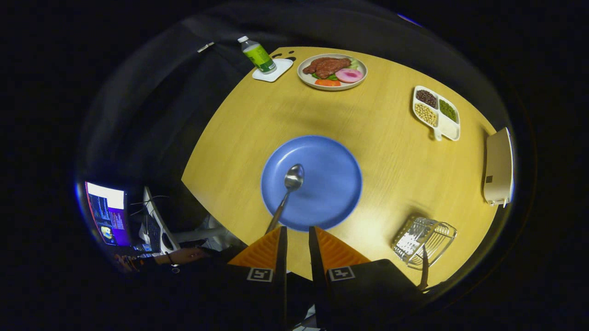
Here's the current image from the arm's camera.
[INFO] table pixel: (387, 137)
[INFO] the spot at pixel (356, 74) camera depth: 32.2 cm
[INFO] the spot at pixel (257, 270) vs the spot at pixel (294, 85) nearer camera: the spot at pixel (257, 270)
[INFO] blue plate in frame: yes
